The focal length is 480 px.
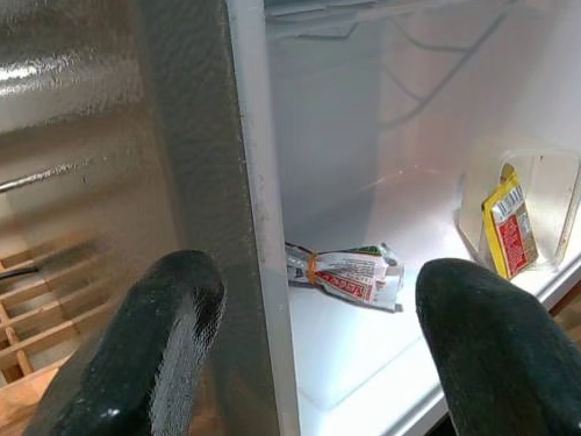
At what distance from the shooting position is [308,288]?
35.0cm

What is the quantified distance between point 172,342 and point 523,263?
1.116ft

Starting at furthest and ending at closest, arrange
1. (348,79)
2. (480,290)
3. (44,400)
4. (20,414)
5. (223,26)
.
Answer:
(348,79)
(20,414)
(223,26)
(480,290)
(44,400)

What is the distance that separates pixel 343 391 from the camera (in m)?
0.27

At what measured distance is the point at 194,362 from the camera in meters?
0.08

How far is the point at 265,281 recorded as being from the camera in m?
0.15

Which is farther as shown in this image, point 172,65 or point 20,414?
point 20,414

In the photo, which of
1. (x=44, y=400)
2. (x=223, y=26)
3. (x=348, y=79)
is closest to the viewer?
(x=44, y=400)

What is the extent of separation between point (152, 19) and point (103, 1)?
22 millimetres

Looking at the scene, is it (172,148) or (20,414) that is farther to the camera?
(20,414)

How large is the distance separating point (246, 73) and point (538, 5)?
1.245ft

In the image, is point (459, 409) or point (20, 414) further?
point (20, 414)

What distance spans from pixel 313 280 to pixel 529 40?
28.1 centimetres

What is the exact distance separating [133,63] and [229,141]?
0.03 m

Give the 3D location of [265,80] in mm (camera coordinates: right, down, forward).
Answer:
(-7, -34, 119)

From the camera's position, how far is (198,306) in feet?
0.28

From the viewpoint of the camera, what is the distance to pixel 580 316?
0.39 meters

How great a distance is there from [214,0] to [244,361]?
0.361 feet

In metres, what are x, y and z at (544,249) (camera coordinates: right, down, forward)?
(0.204, 0.026, 0.383)

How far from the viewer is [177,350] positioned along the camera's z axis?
0.07m

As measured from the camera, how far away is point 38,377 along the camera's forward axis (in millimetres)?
341

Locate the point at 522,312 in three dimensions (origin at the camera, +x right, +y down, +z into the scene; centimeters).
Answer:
(3.4, 1.4, 7.0)

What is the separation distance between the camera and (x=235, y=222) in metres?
0.13
